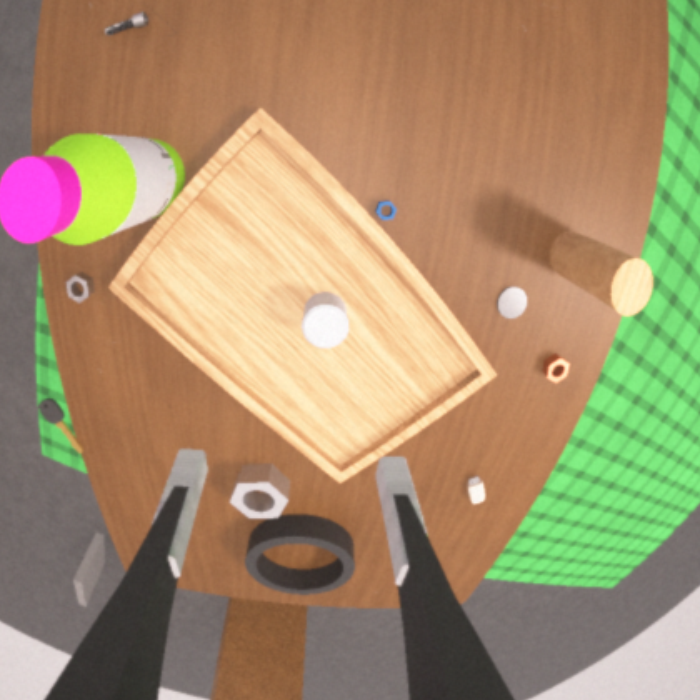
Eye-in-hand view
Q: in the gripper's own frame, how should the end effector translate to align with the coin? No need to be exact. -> right 13 centimetres, up 2 centimetres
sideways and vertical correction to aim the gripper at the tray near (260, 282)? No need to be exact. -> left 2 centimetres, up 2 centimetres
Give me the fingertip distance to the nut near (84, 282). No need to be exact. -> 18 centimetres
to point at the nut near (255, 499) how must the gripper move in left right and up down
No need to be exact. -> left 3 centimetres, down 15 centimetres
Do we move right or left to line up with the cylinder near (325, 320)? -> right
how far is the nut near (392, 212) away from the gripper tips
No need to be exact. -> 14 centimetres
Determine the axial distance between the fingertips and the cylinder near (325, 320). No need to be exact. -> 10 centimetres
